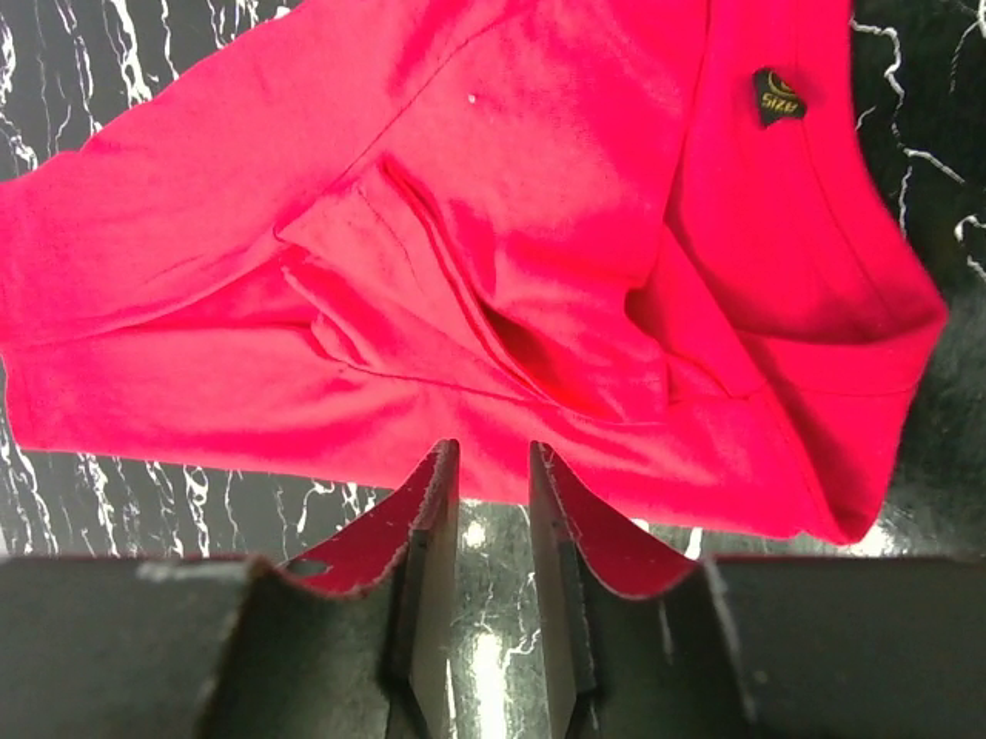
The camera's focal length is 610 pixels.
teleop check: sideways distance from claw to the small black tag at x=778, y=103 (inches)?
right by 3.3 inches
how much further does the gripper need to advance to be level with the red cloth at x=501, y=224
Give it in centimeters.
11.5 centimeters
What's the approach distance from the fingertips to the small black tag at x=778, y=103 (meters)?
0.091 meters
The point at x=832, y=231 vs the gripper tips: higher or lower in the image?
higher
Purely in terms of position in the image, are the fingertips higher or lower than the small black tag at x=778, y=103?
lower
